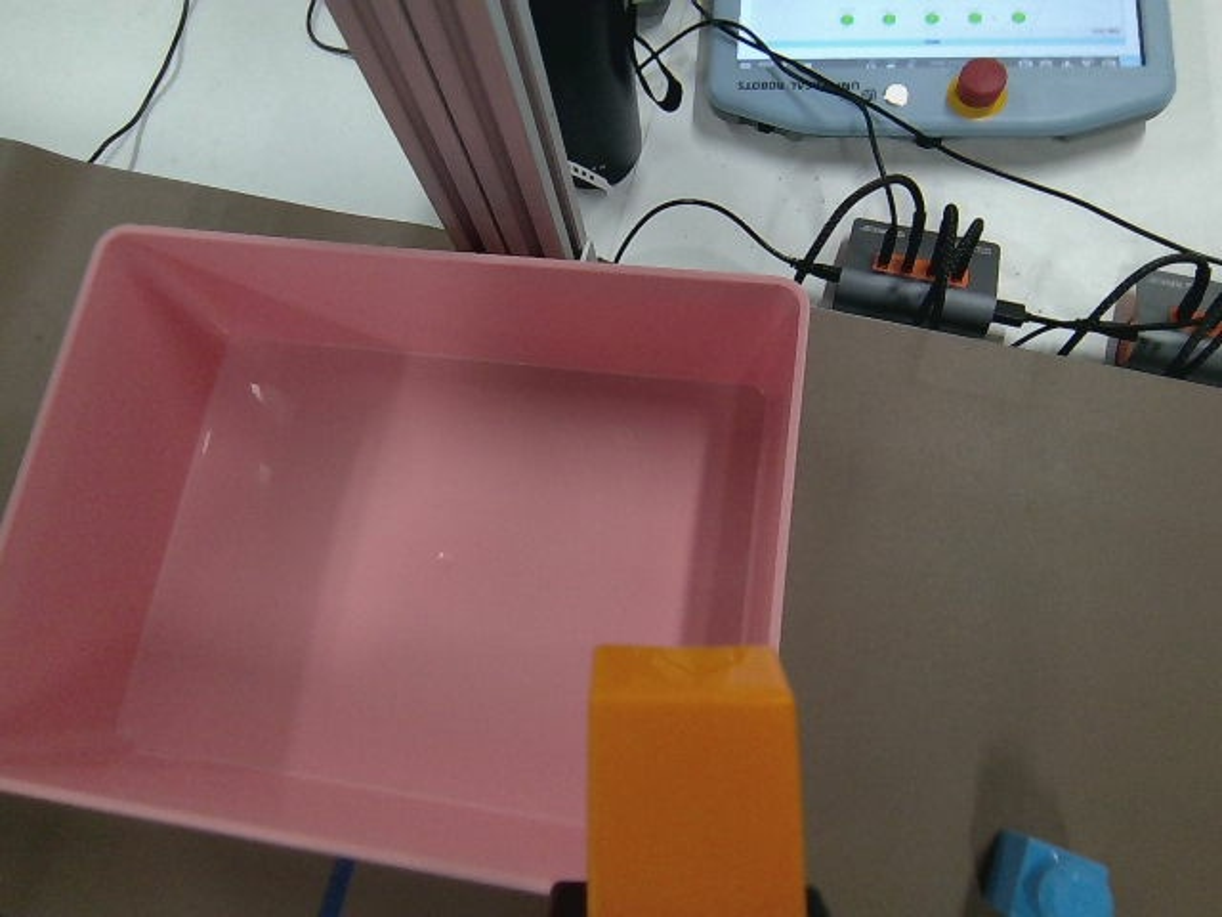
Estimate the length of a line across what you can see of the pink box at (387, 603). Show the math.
Actual size ≈ 24.4 cm
Edges: (364, 858), (420, 253)
Size in pixels = √((420 − 364)² + (858 − 253)²) = 608 px
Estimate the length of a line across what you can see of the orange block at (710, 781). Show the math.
Actual size ≈ 3.2 cm
Edges: (590, 781), (799, 781)
Size in pixels = 799 − 590 = 209 px
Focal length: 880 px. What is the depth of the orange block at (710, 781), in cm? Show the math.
Depth = focal length × actual size ÷ size in pixels = 880 × 3.2 ÷ 209 = 13.5 cm
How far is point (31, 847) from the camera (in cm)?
42.7
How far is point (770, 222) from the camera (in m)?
0.600
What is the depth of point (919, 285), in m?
0.539
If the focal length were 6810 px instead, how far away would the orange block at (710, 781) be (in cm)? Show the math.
Depth = focal length × actual size ÷ size in pixels = 6810 × 3.2 ÷ 209 = 104.3 cm
